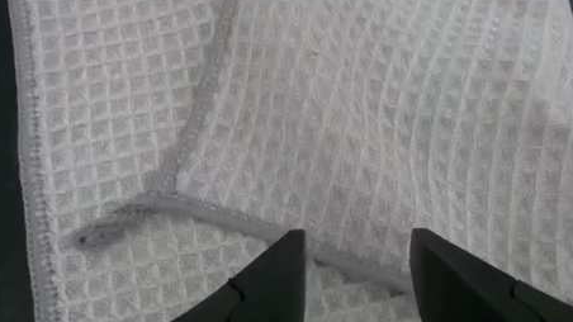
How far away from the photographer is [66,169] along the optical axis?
0.453ft

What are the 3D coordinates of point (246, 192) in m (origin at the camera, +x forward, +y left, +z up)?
(0.134, 0.012, -0.010)

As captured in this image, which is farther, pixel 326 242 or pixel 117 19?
pixel 117 19

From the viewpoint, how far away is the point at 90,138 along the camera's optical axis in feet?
0.464

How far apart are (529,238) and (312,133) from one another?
7.6 cm

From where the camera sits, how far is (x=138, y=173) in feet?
0.454

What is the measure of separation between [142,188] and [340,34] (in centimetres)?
8.4

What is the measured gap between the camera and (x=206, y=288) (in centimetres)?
12.7

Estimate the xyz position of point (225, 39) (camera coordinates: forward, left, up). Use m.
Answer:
(0.150, 0.021, 0.043)

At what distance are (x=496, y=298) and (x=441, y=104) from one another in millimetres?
84

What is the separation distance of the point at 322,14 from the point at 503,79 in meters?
0.065

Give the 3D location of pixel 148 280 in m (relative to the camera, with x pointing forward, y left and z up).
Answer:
(0.128, 0.042, -0.037)

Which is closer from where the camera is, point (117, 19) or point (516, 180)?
point (516, 180)

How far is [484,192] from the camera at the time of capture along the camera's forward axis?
127 mm

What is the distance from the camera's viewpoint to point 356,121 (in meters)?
0.133

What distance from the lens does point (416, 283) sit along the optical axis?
9.8 cm

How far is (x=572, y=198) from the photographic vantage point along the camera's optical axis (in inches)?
4.66

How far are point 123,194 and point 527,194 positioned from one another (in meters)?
0.129

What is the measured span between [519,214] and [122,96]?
137 mm

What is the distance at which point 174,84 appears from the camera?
0.150 meters
